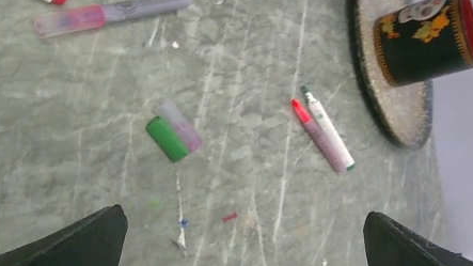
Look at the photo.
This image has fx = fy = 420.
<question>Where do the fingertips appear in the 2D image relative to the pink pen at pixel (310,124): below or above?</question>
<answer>Below.</answer>
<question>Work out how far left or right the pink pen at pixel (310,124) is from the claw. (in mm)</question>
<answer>52 mm right.</answer>
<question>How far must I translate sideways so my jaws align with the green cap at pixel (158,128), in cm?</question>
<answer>6.0 cm left.</answer>
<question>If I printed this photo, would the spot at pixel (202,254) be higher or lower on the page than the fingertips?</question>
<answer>Lower.</answer>
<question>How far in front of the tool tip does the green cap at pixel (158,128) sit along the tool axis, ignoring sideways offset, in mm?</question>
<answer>107 mm.</answer>
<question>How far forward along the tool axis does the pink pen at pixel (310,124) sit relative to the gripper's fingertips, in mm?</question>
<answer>215 mm.</answer>
